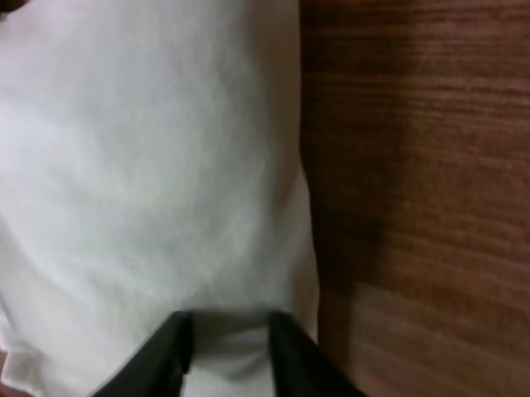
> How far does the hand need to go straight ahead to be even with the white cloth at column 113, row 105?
6 mm
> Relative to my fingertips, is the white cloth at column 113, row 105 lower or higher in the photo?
higher
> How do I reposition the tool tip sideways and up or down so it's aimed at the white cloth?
left by 25 mm, up by 57 mm
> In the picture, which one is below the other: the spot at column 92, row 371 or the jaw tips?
the spot at column 92, row 371
